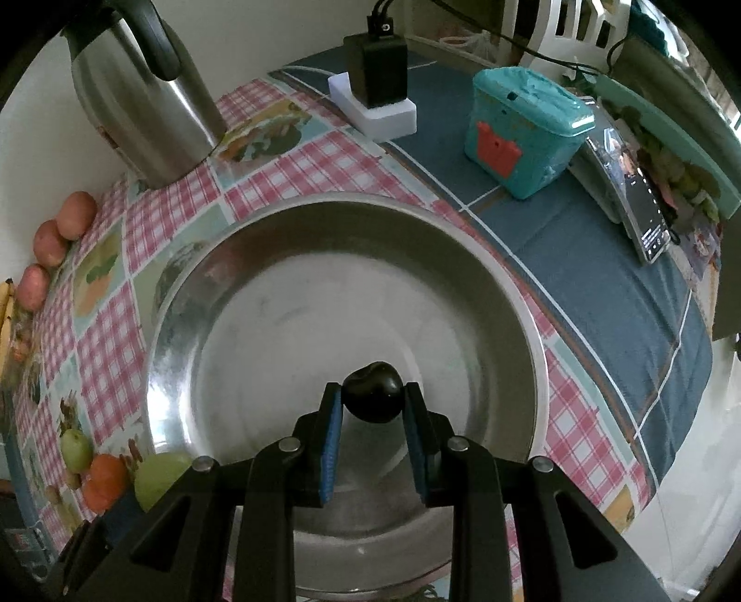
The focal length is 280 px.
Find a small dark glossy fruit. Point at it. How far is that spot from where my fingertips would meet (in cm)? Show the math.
Where the fingertips would meet: at (371, 396), depth ~ 12.9 cm
Small dark glossy fruit: at (374, 391), depth ~ 10.8 cm
Ahead = object depth - fingertip depth = 10.8 - 12.9 = -2.1 cm
Right of the fingertips ~ 0.1 cm
Down from the fingertips ~ -0.8 cm
Straight-line distance = sqrt(ahead**2 + right**2 + down**2) = sqrt((-2.1)**2 + 0.1**2 + (-0.8)**2) = 2.2 cm
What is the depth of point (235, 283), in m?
0.170
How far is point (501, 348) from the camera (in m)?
0.135
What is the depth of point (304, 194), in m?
0.198
